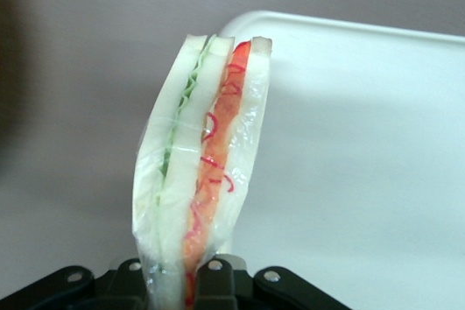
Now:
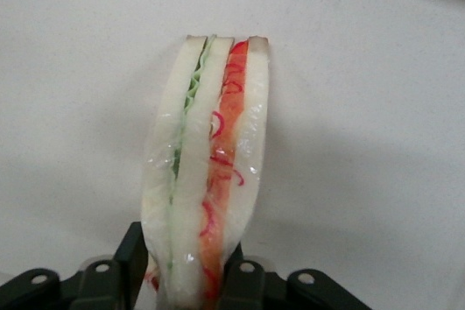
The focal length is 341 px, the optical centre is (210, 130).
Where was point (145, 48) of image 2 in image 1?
[378, 125]
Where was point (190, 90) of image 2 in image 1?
moved
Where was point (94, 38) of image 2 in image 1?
[337, 123]
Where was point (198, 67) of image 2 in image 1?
moved
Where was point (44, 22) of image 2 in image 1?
[298, 115]
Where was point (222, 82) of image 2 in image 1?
moved
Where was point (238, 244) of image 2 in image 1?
on the gripper
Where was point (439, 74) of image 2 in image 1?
out of view
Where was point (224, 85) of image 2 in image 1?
moved
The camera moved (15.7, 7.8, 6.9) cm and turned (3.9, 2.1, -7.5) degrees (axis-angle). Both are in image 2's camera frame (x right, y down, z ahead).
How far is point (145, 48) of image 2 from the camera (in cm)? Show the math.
In image 1: (378, 125)
Lens distortion: small
Corrected for the turn = (378, 125) rotated by (-3.9, -2.1, 7.5) degrees = (361, 169)
Shift in x = 361 − 145 = 216 px
Pixels from centre = 361 − 210 = 151 px
Depth = (focal length × move right − pixels from centre × move ahead) / shift = (341 × 15.7 − 151 × 6.9) / 216 = (5353.7 − 1041.9) / 216 = 4311.8 / 216 = 20.0 cm
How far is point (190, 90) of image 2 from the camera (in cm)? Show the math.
In image 1: it moved, so can't triangulate
Depth by eye ≈ 15.5 cm
